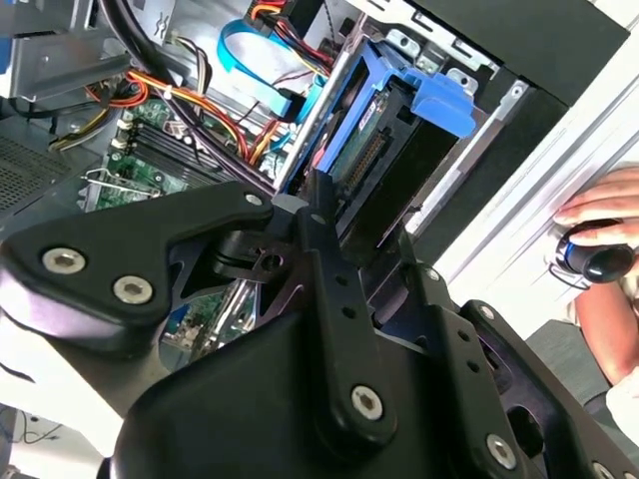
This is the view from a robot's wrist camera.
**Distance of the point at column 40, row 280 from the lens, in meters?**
~0.061 meters

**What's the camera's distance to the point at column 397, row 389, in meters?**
~0.078 meters

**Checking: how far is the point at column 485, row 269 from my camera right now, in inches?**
~17.4 inches

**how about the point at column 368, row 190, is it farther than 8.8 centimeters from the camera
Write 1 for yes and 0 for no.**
1

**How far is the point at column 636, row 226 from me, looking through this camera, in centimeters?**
~34.4 centimeters

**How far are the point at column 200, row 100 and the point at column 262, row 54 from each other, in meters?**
~0.101 meters

